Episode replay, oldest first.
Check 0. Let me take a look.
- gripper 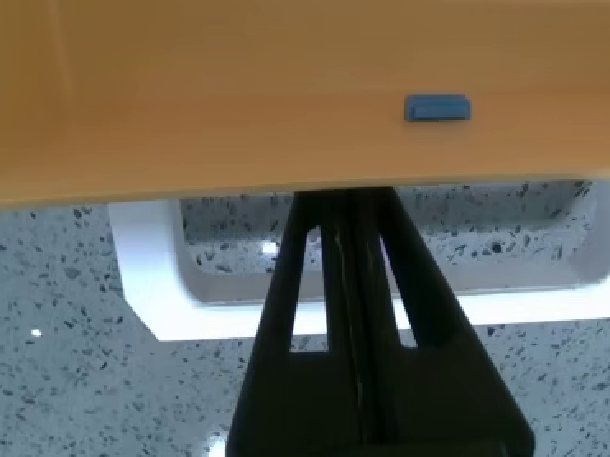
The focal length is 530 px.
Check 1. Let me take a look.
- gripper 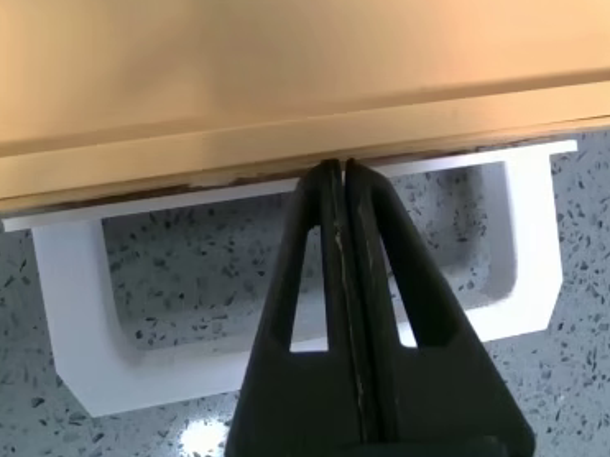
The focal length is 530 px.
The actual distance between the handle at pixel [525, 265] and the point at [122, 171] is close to 11.7 centimetres.
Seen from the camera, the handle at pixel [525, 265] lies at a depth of 15.8 centimetres.
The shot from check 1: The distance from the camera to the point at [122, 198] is 11.9 centimetres.
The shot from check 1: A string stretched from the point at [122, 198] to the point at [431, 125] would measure 7.0 centimetres.
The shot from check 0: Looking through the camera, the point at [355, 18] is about 13.1 centimetres away.
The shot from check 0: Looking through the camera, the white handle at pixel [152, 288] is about 14.9 centimetres away.
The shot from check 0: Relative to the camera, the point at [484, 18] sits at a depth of 13.2 centimetres.
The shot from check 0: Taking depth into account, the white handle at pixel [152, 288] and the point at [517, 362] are 14.3 centimetres apart.
